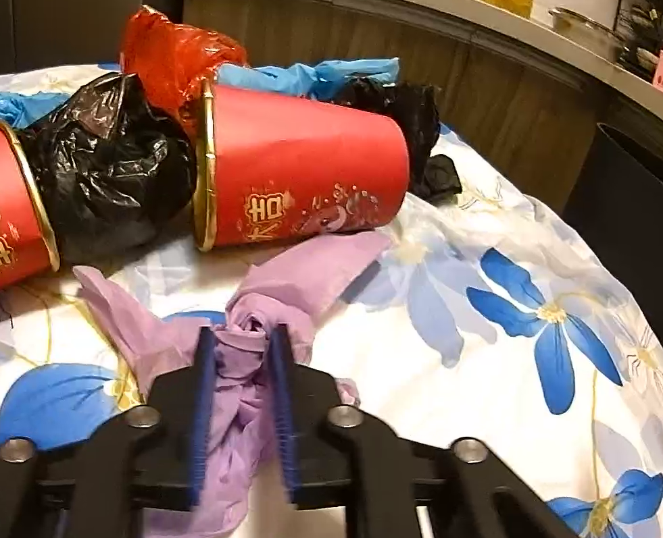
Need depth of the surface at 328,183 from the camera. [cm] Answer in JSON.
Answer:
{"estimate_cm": 15.1}
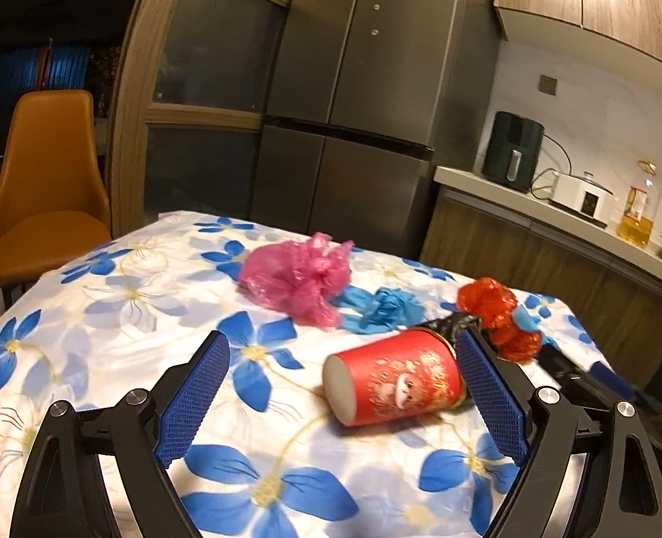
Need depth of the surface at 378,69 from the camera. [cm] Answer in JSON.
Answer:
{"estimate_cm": 80.4}
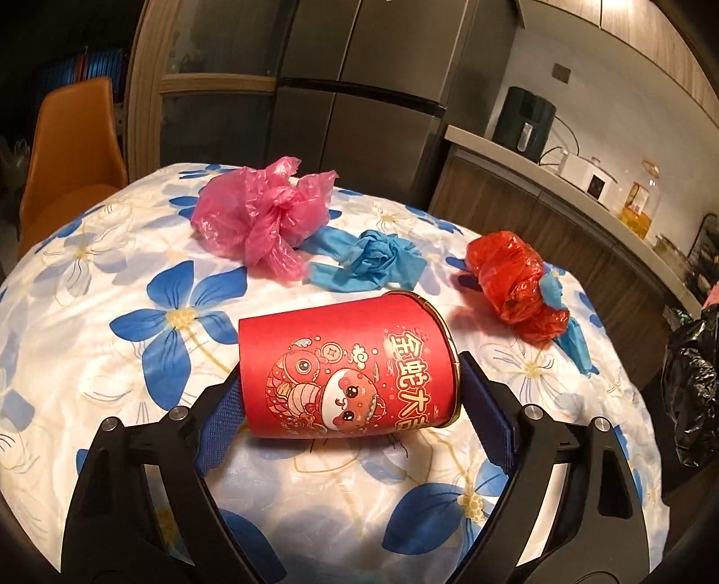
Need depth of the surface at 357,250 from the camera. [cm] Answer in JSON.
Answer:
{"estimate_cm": 20.0}
